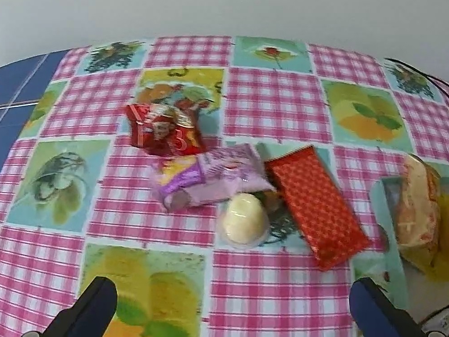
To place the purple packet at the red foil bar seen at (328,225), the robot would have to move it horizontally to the right in the image.
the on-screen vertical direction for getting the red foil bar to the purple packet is up
